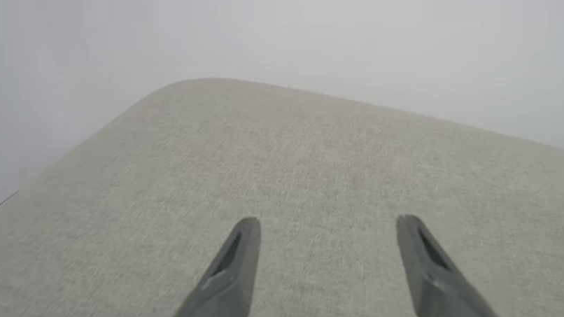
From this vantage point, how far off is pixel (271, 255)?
21.4 cm.
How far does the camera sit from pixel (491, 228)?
23.3 cm.
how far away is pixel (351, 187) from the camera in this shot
26.8 cm.
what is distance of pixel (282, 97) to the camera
39.9 cm.
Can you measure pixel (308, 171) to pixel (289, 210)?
4.8 cm.
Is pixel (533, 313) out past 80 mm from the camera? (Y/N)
Y.
